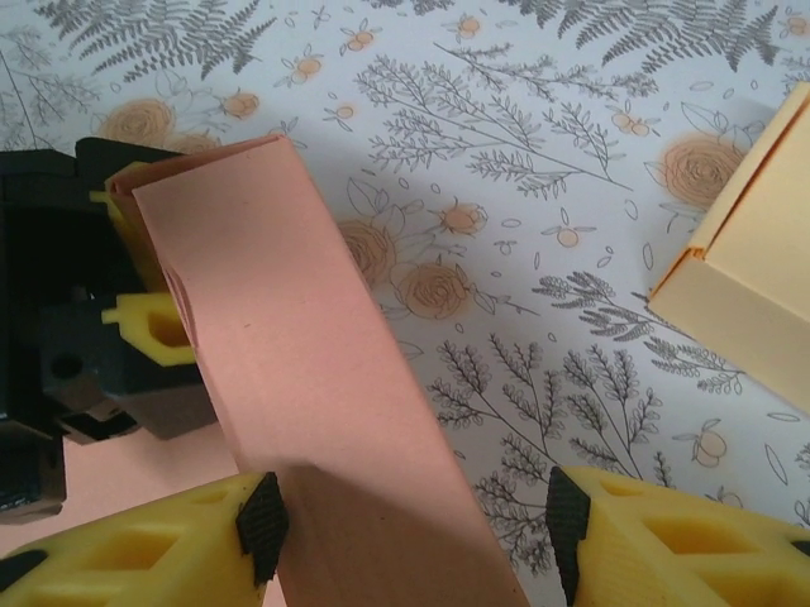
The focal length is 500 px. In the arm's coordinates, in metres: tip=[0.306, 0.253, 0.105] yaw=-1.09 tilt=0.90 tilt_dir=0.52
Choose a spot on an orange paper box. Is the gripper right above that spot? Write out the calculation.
Orange paper box: pixel (322, 405)
Going straight down, the gripper lands at: (415, 491)
Gap right in the picture ~ -0.018 m
Gap up in the picture ~ 0.017 m
Picture right, in the arm's axes = (cos(yaw), sin(yaw)) = (cos(-1.09), sin(-1.09)) = (0.462, -0.887)
Picture up, in the arm's axes = (-sin(yaw), cos(yaw)) = (0.887, 0.462)
Move = gap right * picture right + gap up * picture up = -0.018 * (0.462, -0.887) + 0.017 * (0.887, 0.462) = (0.007, 0.024) m
Target = tip + move = (0.306, 0.253) + (0.007, 0.024) = (0.313, 0.277) m
Distance to move = sqrt(0.007**2 + 0.024**2) = 0.025 m
Lined up (within 0.02 m)? 0.025 >= 0.02, so no
